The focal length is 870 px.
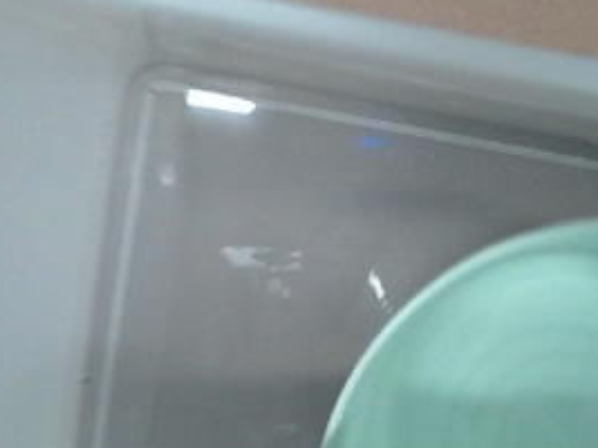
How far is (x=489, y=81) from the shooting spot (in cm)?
14.0

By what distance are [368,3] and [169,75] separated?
0.172 ft

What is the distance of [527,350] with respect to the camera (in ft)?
0.713

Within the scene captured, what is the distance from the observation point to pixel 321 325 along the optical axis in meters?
0.224

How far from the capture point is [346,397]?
18.5 cm

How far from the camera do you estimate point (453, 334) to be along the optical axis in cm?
21.9

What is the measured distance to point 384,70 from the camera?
16.7 centimetres

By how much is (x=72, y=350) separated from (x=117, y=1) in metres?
0.123

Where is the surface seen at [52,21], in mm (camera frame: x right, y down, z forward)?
(-43, -36, 155)

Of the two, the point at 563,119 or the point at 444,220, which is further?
the point at 444,220

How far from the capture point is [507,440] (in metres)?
0.222

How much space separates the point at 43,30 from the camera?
161 mm

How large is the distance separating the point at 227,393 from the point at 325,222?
52 millimetres

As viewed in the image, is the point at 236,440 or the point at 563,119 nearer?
the point at 563,119

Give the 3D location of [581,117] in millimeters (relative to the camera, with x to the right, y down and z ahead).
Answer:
(60, -23, 181)

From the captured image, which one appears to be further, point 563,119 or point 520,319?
point 520,319

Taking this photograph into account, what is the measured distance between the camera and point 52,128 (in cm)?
18.7

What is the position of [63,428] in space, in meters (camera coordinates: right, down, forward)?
(-0.060, 0.053, 0.230)

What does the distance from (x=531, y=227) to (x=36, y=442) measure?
0.433ft

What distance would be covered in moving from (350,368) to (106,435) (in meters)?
0.068

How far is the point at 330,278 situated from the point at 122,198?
0.057 meters
